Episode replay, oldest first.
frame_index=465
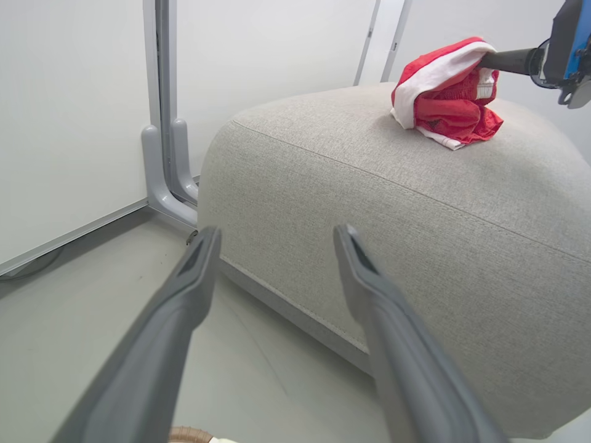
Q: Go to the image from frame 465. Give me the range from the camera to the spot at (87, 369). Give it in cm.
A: Approximately 43.0cm.
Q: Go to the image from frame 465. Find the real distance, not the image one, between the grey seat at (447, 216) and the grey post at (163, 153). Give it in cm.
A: ~60.6cm
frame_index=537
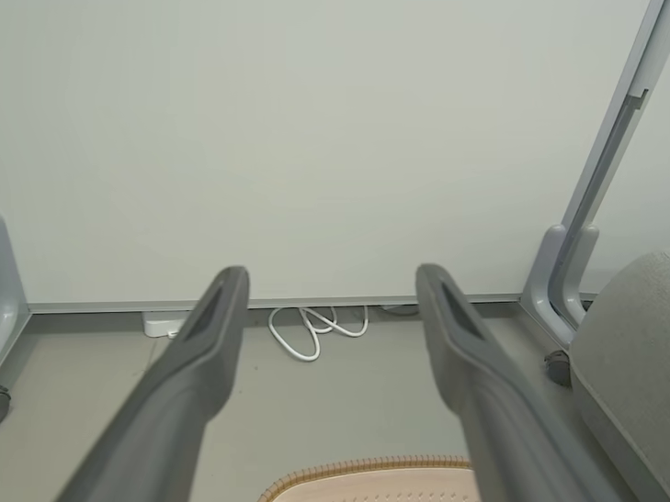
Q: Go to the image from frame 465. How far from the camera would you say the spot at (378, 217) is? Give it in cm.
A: 32.4cm or so.
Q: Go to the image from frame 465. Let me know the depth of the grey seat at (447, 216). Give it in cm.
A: 29.9cm or so.
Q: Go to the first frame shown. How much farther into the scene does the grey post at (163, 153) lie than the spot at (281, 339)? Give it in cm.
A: By about 14.5cm.
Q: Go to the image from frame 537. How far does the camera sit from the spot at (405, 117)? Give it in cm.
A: The depth is 68.2cm.
